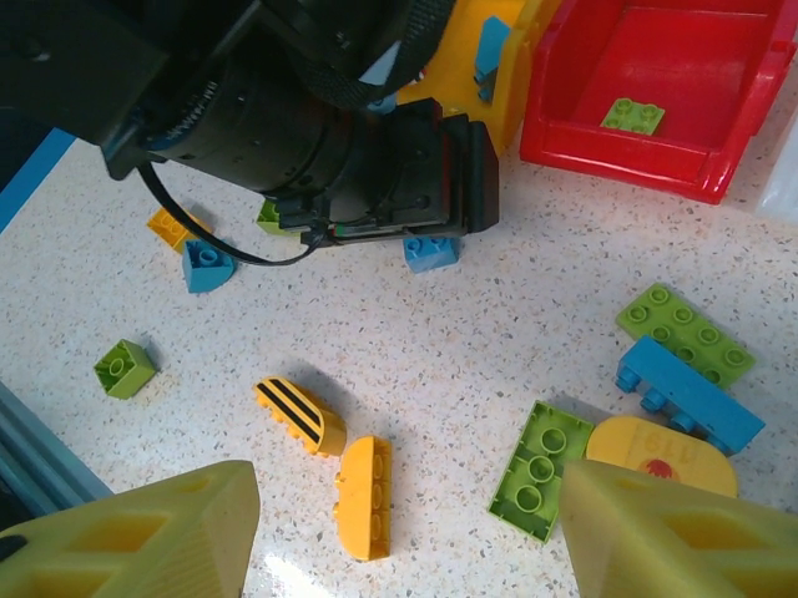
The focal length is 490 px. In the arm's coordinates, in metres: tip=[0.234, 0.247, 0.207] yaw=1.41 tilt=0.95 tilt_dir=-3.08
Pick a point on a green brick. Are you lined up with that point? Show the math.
Green brick: pixel (632, 115)
Going straight down, the gripper lands at: (514, 519)
Gap right in the picture ≈ 0.101 m
Gap up in the picture ≈ 0.234 m
Picture right, in the arm's axes = (cos(yaw), sin(yaw)) = (cos(1.41), sin(1.41)) = (0.160, 0.987)
Picture up, in the arm's axes = (-sin(yaw), cos(yaw)) = (-0.987, 0.160)
Move = gap right · picture right + gap up · picture up = 0.101 · (0.160, 0.987) + 0.234 · (-0.987, 0.160) = (-0.215, 0.137) m
New position = tip + move = (0.234, 0.247) + (-0.215, 0.137) = (0.019, 0.384) m
Length of the move = √((-0.215)² + 0.137²) = 0.255 m
Lined up (within 0.02 m)? 0.255 ≥ 0.02, so no
